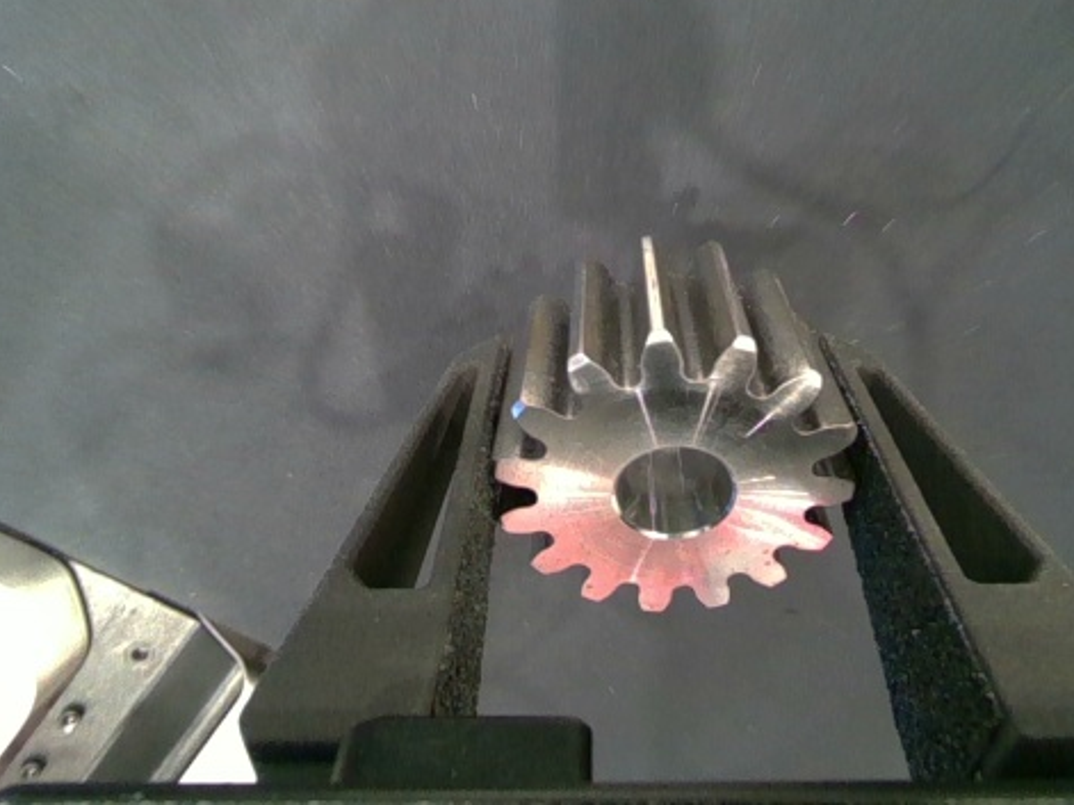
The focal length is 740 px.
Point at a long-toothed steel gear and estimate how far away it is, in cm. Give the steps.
Pixel: (680, 413)
Edges: (514, 419), (854, 433)
Size in pixels = √((854 − 514)² + (433 − 419)²) = 340 px
True size ≈ 4.3 cm
Depth = focal length × true size ÷ size in pixels = 740 × 4.3 ÷ 340 = 9.4 cm
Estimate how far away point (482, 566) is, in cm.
9.0
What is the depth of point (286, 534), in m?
0.216
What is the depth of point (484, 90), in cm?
15.5
